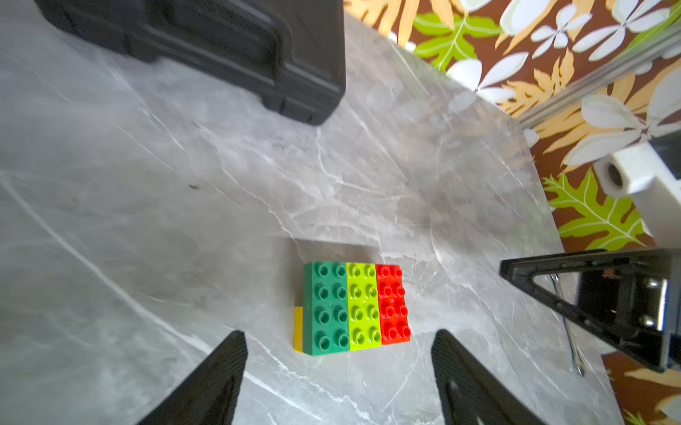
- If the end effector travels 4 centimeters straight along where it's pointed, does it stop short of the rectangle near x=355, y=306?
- Yep
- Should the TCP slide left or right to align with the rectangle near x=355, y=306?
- Relative to my fingers, the rectangle near x=355, y=306 is on my right.
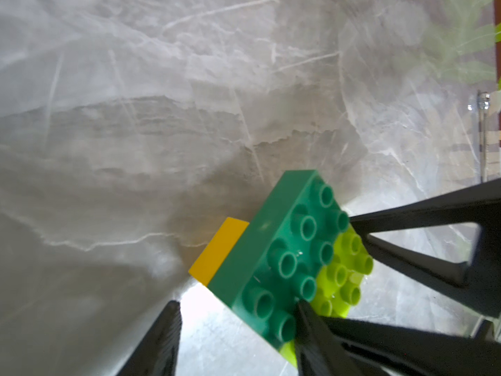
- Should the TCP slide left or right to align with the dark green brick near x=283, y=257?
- Relative to my fingers, the dark green brick near x=283, y=257 is on my right.
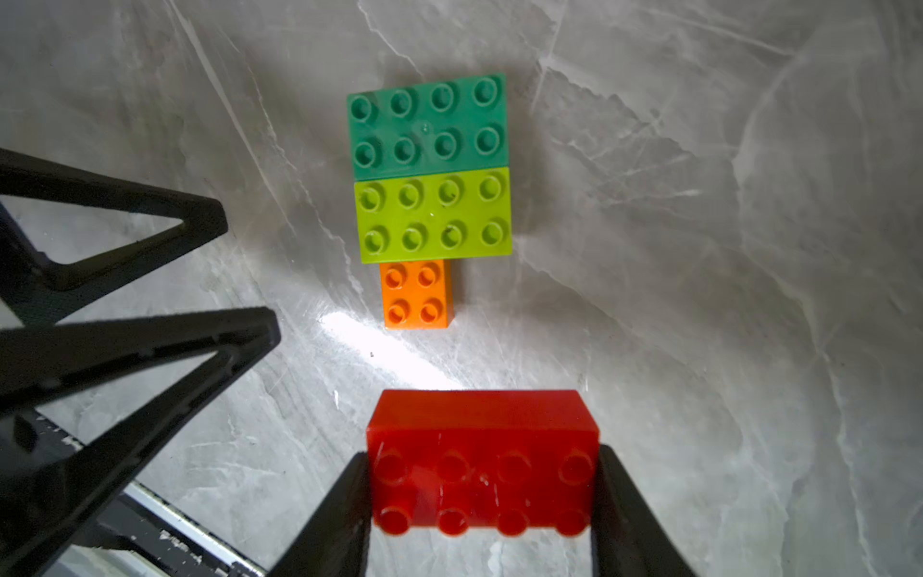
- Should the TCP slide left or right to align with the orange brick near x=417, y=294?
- Relative to my fingers, the orange brick near x=417, y=294 is on my left.
